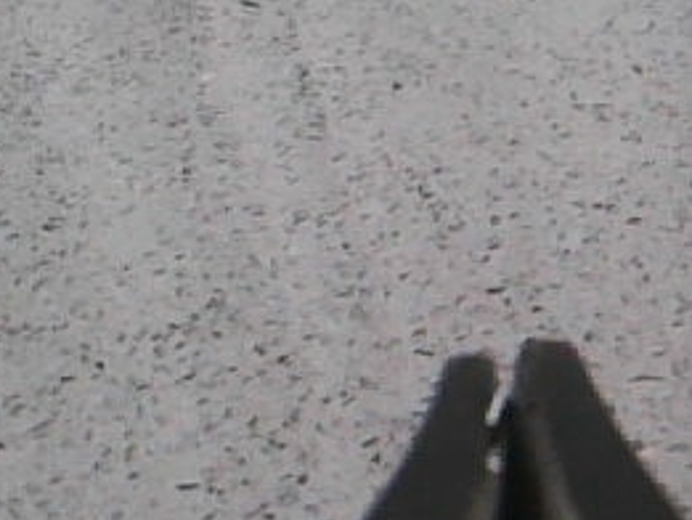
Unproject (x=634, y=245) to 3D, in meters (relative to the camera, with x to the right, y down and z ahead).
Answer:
(0.051, -0.002, 0.229)

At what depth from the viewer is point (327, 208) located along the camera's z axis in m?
0.251

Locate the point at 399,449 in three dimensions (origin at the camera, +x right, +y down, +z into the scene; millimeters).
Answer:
(8, 28, 202)

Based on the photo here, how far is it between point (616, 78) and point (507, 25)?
3.5 centimetres

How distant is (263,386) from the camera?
216 mm

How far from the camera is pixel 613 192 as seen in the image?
24.2 cm

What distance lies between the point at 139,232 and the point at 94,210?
1.3cm

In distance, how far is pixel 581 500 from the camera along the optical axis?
8.7cm

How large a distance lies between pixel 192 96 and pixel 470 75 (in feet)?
0.200

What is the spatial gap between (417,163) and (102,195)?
6.2cm

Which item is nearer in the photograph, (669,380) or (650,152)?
(669,380)

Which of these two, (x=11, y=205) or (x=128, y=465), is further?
(x=11, y=205)

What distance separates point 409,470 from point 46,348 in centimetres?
14.8

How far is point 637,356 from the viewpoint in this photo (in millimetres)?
208

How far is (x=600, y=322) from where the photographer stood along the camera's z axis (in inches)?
8.49

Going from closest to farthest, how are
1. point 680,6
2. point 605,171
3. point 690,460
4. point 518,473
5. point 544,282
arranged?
1. point 518,473
2. point 690,460
3. point 544,282
4. point 605,171
5. point 680,6

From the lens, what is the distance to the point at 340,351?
0.220 meters

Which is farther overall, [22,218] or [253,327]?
[22,218]

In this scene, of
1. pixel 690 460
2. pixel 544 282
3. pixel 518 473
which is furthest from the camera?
pixel 544 282

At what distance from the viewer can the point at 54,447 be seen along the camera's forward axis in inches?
8.42

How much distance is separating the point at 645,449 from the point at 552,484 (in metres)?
0.109

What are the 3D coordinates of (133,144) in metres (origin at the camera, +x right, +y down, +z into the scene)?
(-0.044, -0.024, 0.277)

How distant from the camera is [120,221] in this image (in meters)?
0.257
